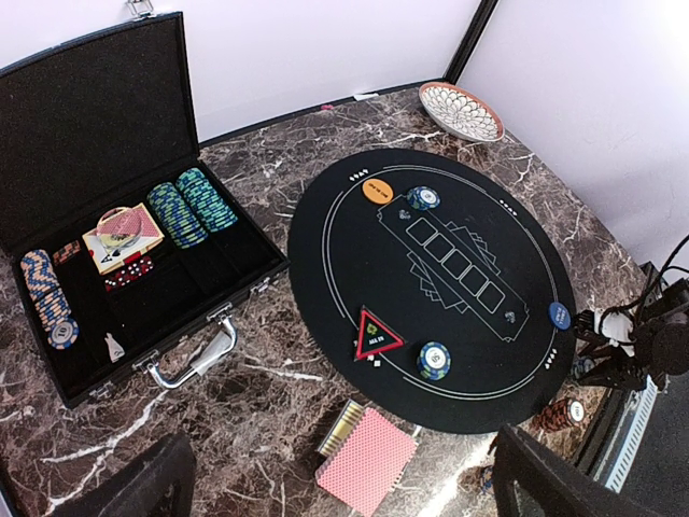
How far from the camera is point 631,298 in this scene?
23.42 inches

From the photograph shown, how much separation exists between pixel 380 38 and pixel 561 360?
0.665m

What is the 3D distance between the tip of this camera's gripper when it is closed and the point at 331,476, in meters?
0.259

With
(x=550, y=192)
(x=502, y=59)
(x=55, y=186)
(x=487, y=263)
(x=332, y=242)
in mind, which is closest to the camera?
(x=55, y=186)

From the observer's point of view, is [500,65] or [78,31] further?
[500,65]

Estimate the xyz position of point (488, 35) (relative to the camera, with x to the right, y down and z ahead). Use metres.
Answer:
(0.400, -0.586, 0.785)

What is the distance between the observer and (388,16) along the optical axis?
23.65 inches

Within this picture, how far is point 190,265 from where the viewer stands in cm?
40.3

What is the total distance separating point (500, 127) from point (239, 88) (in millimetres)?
563

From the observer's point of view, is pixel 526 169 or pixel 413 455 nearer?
pixel 413 455

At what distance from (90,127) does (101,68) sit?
70 millimetres

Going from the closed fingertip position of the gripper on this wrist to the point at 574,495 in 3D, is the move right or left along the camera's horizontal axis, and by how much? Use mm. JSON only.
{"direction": "right", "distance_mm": 45}

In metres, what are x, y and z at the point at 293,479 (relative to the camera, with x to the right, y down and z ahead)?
(-0.042, 0.220, 0.324)

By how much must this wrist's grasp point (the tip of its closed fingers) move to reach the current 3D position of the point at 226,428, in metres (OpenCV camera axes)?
(-0.113, 0.117, 0.245)

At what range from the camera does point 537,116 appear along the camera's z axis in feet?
2.613

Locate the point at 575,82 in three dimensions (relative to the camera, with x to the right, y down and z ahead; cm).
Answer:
(56.6, -41.7, 67.3)

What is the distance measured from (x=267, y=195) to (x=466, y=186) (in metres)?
0.352

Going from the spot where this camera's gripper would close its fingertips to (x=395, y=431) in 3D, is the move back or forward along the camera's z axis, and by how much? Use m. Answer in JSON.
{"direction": "forward", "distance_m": 0.248}

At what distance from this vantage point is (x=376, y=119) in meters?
0.679

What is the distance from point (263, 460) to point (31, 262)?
340mm

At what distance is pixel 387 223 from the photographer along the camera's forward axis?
53.2 cm

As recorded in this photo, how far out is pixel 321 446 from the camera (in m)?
0.333

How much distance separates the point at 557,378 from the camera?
452mm

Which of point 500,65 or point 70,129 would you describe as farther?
point 500,65

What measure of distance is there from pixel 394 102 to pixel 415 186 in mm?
254

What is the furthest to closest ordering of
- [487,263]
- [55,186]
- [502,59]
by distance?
[502,59]
[487,263]
[55,186]

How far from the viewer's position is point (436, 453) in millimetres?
368
